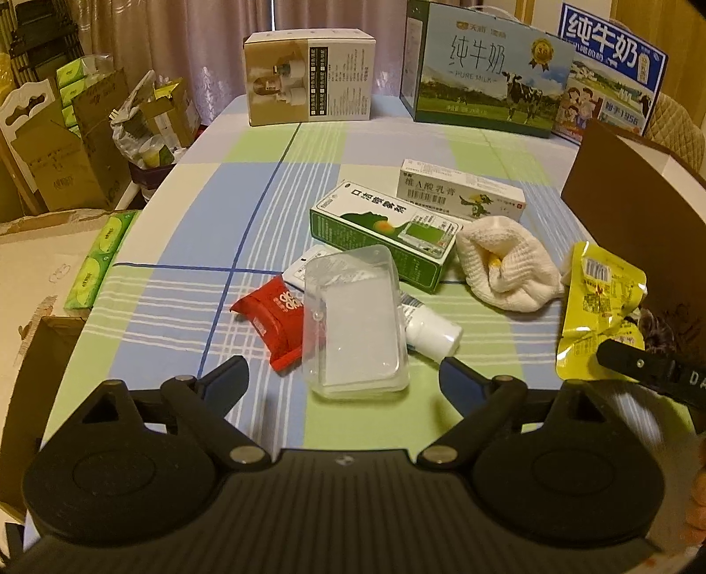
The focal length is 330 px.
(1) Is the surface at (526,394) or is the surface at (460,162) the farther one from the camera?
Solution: The surface at (460,162) is more distant.
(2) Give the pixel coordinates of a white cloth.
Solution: (508,265)
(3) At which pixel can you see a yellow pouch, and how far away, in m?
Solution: (600,309), 0.19 m
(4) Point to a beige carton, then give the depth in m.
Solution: (309,84), 0.40 m
